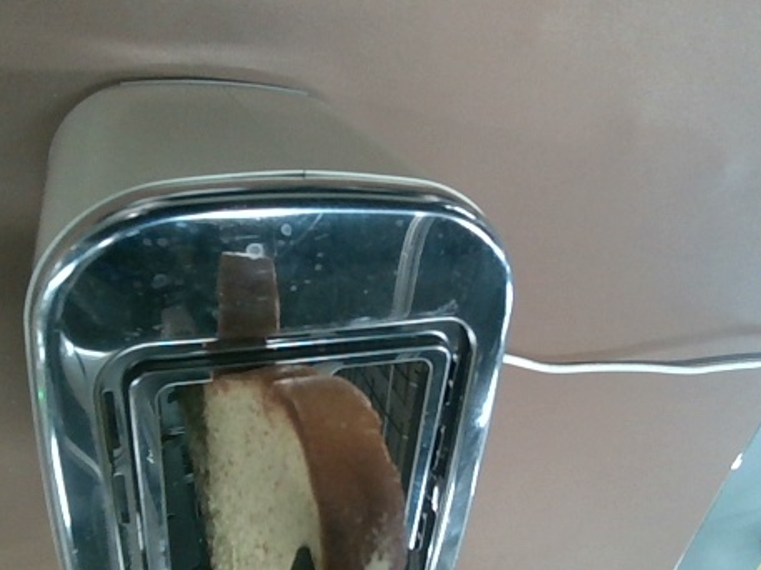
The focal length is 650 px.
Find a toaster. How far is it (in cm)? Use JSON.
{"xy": [174, 175], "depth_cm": 17.1}
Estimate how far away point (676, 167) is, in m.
0.462
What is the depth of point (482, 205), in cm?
41.4
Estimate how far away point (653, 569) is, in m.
0.758
